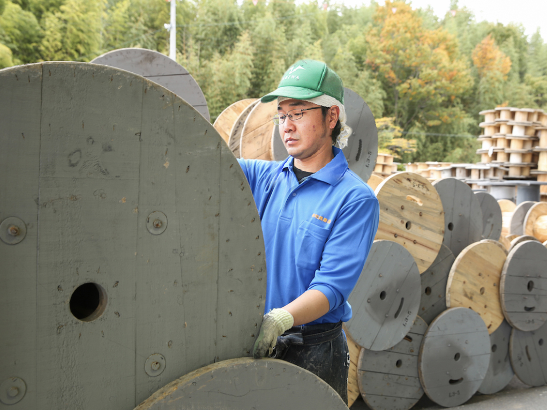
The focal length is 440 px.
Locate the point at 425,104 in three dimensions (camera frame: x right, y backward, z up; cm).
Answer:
(946, -2739, 626)

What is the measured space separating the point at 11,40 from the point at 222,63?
23.7 ft

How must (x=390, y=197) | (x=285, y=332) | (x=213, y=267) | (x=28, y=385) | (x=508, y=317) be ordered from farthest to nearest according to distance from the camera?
1. (x=508, y=317)
2. (x=390, y=197)
3. (x=285, y=332)
4. (x=213, y=267)
5. (x=28, y=385)

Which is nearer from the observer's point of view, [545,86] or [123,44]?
[123,44]

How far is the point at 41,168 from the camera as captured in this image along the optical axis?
0.77 metres

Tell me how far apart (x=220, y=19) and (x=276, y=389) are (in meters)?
21.6

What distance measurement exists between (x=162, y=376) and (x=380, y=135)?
21.8 meters

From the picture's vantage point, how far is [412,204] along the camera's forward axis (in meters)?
3.24

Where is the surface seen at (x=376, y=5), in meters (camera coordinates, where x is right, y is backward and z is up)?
(6.57, -28.07, 12.77)

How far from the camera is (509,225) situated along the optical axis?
605cm

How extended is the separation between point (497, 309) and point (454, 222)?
879 millimetres

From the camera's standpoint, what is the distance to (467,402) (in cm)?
380

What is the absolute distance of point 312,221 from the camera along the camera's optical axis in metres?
1.41

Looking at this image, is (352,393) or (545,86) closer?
(352,393)

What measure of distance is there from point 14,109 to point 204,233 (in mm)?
427

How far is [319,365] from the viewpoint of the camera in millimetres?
1450

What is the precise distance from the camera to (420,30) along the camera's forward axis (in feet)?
84.4

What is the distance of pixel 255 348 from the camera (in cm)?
99

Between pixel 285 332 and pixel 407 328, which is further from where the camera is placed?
pixel 407 328

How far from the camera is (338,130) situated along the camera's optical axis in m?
1.59

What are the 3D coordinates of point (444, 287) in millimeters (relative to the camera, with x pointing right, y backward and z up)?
(1415, -3641, -679)

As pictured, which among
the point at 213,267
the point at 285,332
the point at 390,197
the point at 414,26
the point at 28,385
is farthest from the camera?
the point at 414,26

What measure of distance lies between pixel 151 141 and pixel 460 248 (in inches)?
140
